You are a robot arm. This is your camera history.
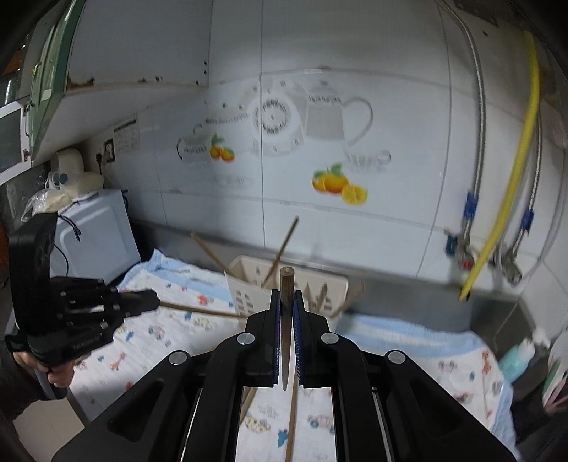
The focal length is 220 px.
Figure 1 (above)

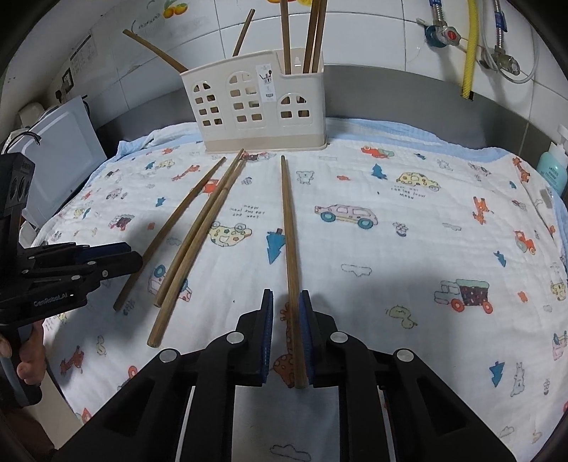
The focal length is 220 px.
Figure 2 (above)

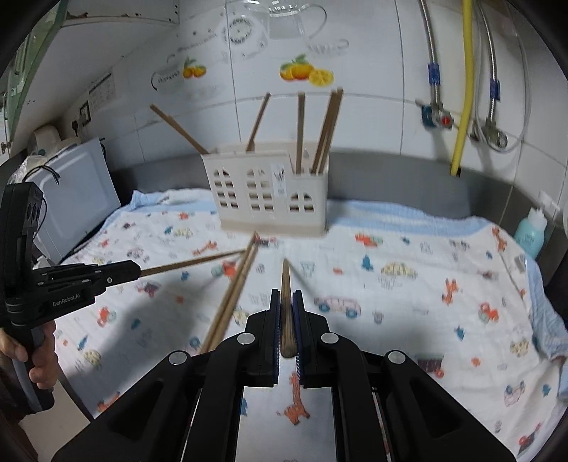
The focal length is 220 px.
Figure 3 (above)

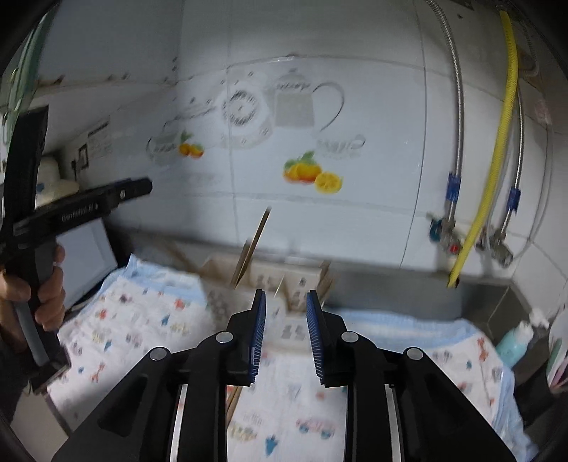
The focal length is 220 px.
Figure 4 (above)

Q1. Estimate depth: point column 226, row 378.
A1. around 6.1cm

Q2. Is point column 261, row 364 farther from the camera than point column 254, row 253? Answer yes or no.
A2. no

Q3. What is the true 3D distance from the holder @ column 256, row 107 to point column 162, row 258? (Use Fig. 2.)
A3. around 21.3cm

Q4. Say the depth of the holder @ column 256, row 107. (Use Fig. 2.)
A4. around 24.2cm

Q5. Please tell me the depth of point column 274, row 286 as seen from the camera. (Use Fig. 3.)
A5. around 27.8cm

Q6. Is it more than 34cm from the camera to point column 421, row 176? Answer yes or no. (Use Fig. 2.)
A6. no

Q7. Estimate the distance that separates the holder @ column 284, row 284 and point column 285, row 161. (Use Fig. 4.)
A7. around 20.4cm

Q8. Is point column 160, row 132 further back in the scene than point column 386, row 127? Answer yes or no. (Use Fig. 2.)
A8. yes

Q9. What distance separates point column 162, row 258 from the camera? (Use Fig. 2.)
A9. around 18.0cm

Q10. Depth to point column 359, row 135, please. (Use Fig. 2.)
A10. around 30.0cm

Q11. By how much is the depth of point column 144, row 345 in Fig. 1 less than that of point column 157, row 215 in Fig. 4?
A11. 14.4cm

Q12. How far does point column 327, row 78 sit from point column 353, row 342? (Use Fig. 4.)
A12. around 35.2cm

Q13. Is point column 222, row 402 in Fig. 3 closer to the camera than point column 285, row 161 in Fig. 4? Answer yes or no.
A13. yes

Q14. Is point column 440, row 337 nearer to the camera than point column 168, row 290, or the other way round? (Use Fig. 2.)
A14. point column 440, row 337

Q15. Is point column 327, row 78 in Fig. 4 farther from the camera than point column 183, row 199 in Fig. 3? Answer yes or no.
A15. no

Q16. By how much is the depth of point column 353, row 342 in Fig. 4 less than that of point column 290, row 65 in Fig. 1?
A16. 21.5cm

